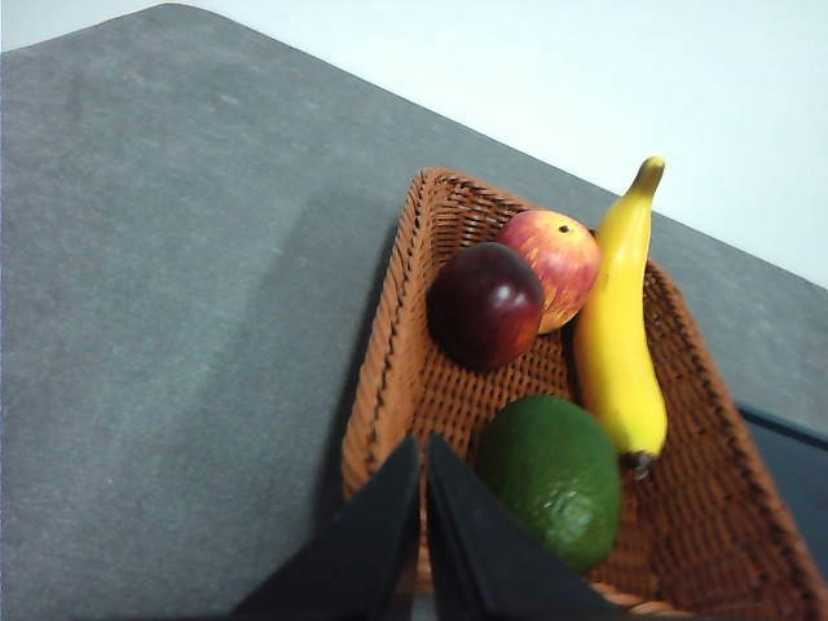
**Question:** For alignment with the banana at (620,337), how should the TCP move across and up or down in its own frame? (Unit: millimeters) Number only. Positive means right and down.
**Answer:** [114, 64]

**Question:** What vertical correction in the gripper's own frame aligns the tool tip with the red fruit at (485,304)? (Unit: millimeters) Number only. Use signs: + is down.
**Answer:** 32

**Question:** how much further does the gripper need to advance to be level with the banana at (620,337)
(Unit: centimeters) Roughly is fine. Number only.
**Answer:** 21

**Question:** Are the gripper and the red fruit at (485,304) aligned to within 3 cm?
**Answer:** No.

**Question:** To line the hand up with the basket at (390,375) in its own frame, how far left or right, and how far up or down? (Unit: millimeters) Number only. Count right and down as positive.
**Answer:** [-14, 29]

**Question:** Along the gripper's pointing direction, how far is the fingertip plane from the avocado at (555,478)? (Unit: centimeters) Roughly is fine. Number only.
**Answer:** 8

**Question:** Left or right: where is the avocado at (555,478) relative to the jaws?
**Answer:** right

